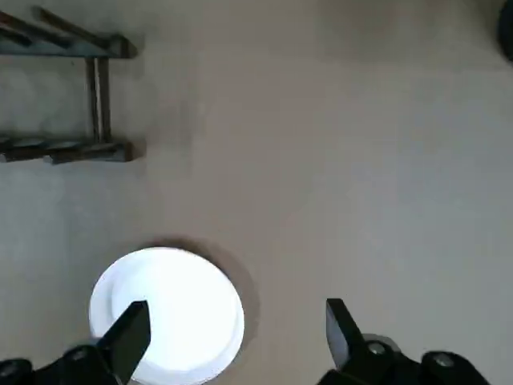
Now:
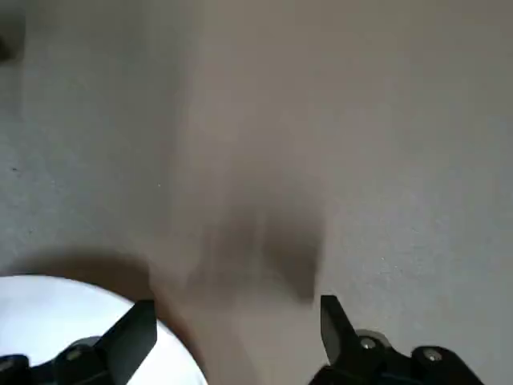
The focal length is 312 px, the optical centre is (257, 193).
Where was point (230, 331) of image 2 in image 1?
[242, 269]
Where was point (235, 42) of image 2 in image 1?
[235, 142]
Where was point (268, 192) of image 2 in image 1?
[255, 205]
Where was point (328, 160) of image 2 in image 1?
[280, 190]
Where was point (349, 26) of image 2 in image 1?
[284, 131]
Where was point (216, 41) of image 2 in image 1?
[226, 142]
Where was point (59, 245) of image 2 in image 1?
[164, 235]
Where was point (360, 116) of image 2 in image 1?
[293, 170]
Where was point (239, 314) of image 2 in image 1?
[246, 261]
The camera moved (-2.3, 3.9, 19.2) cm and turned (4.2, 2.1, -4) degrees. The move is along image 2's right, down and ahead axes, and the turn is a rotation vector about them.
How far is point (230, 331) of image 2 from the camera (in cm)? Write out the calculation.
In image 1: (242, 269)
Lens distortion: small
With the camera's turn undone = (242, 269) rotated by (-4.2, -2.1, 4) degrees = (224, 292)
Shift in y = 292 − 331 = -39 px
Pixels from centre = 292 − 193 = 99 px
Depth = (focal length × move down − pixels from centre × move ahead) / shift = (312 × 3.9 − 99 × 19.2) / (-39) = (1216.8 − 1900.8) / (-39) = -684 / (-39) = 17.5 cm
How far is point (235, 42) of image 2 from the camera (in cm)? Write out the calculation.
In image 1: (235, 142)
Lens distortion: small
With the camera's turn undone = (235, 142) rotated by (-4.2, -2.1, 4) degrees = (227, 163)
Shift in y = 163 − 42 = 121 px
Pixels from centre = 163 − 193 = -30 px
Depth = (focal length × move down − pixels from centre × move ahead) / shift = (312 × 3.9 − (-30) × 19.2) / 121 = (1216.8 − (-576)) / 121 = 1792.8 / 121 = 14.8 cm
